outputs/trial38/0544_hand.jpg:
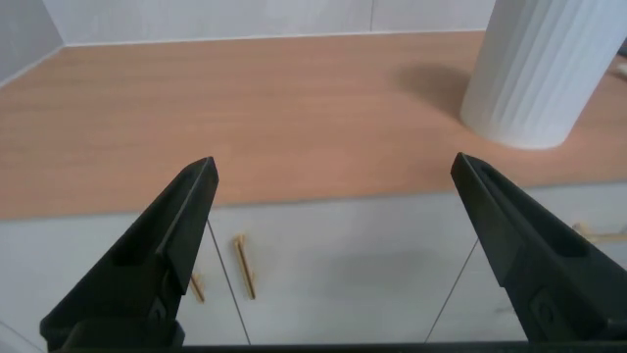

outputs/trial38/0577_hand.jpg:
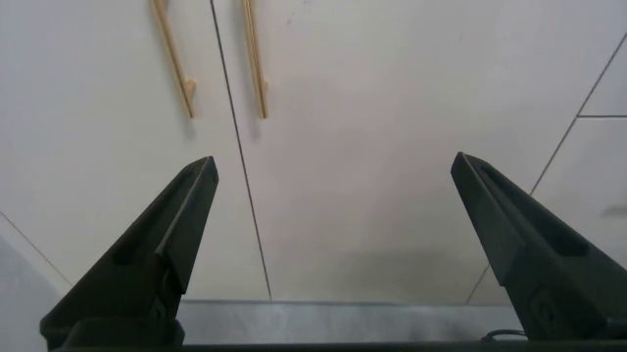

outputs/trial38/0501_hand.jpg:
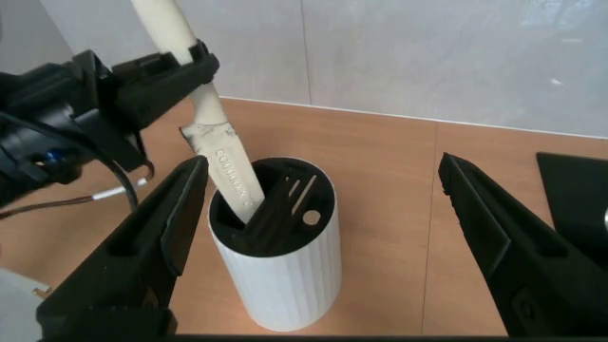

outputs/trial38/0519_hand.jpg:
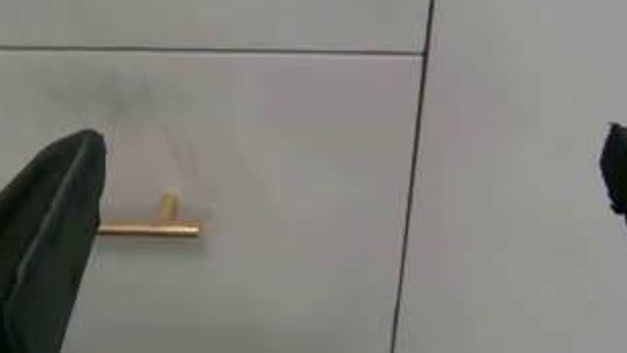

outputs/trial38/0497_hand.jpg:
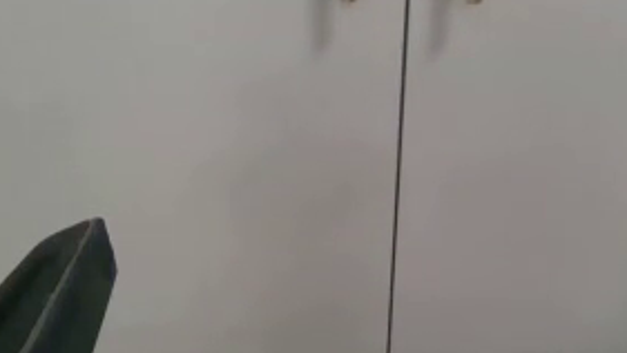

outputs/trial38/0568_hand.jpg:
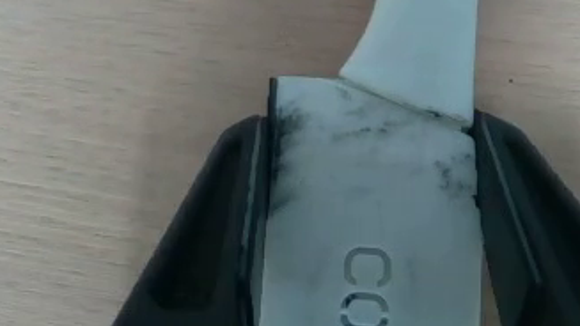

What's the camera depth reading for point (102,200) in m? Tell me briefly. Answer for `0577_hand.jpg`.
About 0.465 meters from the camera.
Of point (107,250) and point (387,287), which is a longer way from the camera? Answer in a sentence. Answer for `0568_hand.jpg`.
Point (107,250) is further away.
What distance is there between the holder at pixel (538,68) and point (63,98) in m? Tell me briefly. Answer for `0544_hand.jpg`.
About 0.737 meters apart.
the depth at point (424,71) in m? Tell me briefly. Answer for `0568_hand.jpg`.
Around 0.136 meters.
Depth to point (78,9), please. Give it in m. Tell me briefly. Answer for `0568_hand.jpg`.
0.164 meters, roughly.
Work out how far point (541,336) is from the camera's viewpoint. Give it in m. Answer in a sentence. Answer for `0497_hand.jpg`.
It's roughly 0.719 meters from the lens.
